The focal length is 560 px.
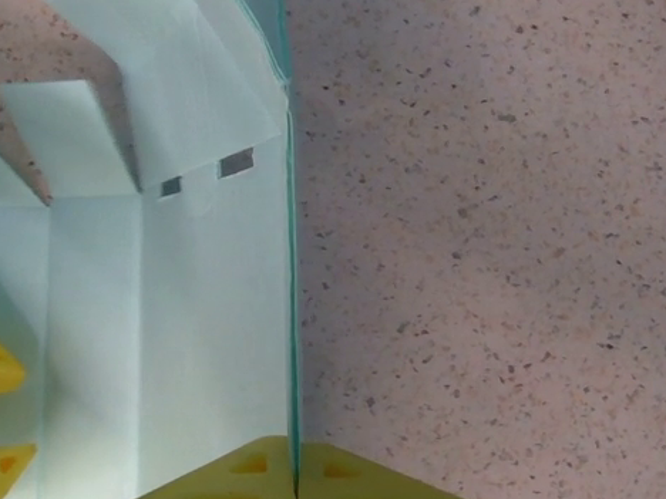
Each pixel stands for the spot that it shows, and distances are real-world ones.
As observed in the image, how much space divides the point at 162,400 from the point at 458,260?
126mm

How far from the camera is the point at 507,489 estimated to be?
0.738 feet

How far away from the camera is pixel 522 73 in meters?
0.239

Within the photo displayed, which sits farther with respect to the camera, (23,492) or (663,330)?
(663,330)

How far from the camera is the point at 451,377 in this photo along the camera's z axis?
0.225m

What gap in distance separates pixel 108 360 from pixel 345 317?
0.298 ft

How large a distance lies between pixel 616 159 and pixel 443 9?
96 mm

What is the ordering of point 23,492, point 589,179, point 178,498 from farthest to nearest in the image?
point 589,179
point 23,492
point 178,498

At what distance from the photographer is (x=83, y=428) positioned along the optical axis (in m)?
0.197

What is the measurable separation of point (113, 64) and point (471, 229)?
15.7cm

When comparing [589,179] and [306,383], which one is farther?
[589,179]

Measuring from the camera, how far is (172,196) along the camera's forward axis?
0.188 meters

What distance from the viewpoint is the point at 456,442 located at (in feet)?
0.732

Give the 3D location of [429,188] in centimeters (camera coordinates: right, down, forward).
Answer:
(3.8, -2.5, 22.9)

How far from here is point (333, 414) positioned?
216 millimetres

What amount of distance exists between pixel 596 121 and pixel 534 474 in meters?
0.148

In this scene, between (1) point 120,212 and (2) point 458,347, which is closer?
(1) point 120,212

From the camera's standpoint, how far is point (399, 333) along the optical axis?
223 mm

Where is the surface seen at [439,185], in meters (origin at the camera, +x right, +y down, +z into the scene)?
(0.042, -0.026, 0.230)

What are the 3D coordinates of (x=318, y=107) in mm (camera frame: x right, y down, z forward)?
(-6, -57, 224)

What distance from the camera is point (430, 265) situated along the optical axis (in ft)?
0.744

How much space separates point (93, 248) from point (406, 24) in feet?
0.504

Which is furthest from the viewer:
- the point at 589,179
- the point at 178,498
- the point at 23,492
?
the point at 589,179
